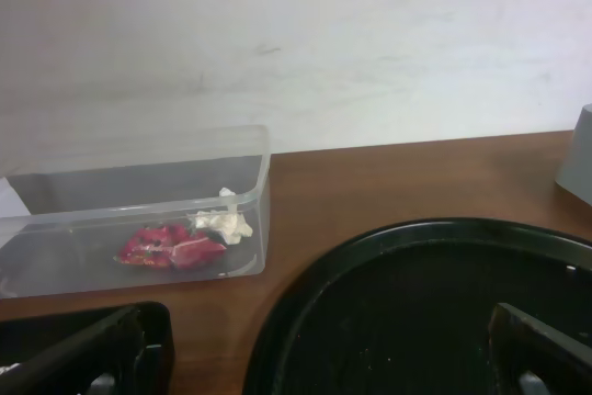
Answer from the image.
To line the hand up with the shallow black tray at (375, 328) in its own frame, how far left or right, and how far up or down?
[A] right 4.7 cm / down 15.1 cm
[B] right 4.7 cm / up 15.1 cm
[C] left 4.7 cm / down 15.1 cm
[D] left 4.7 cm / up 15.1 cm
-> A
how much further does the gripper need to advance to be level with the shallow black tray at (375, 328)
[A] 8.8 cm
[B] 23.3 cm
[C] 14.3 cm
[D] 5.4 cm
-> C
